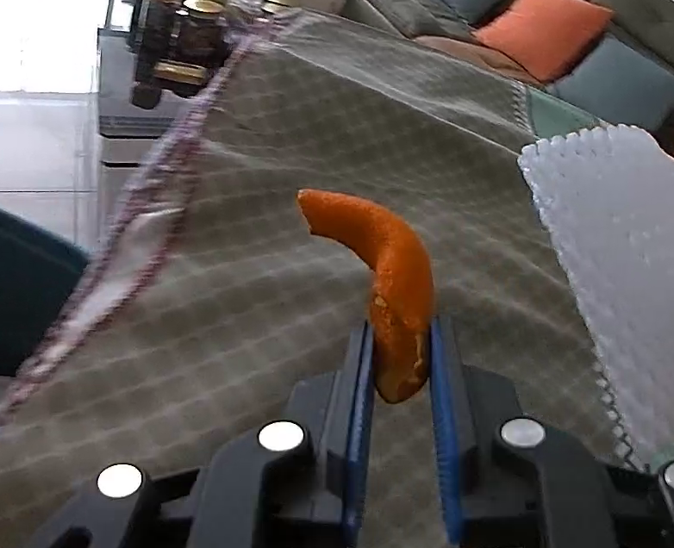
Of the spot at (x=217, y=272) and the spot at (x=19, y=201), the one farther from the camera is the spot at (x=19, y=201).
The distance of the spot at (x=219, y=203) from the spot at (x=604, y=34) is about 185.3 centimetres.
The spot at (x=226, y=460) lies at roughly 7.7 centimetres from the camera.
